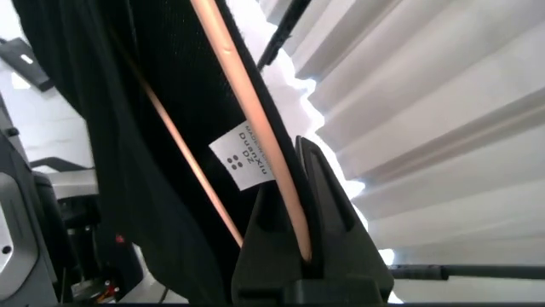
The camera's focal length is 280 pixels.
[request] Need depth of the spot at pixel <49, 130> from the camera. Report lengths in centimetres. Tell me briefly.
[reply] The camera is separated from the spot at pixel <49, 130> by 101.0cm.
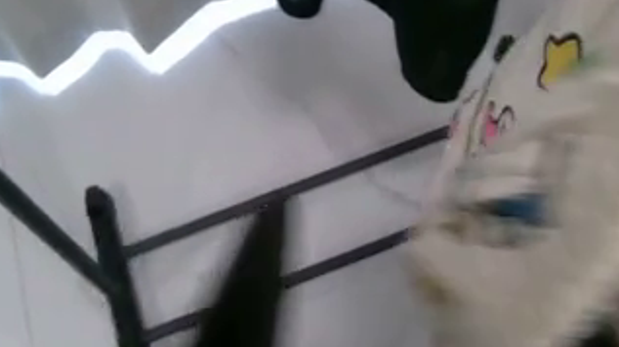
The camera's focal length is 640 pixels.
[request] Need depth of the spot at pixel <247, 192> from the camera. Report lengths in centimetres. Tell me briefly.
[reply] The camera is separated from the spot at pixel <247, 192> by 100.1cm.
